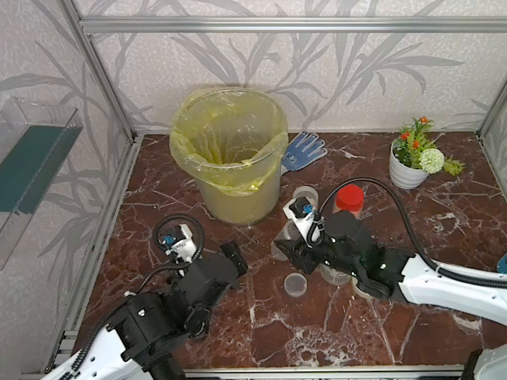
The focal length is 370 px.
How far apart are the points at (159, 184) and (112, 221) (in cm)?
16.1
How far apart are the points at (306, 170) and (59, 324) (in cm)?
74.8
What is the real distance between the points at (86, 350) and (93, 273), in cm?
53.4
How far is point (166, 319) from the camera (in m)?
0.51
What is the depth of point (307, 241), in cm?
68.6
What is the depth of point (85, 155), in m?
1.03
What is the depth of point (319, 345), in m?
0.82
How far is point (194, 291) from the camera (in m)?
0.53
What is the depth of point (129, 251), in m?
0.97
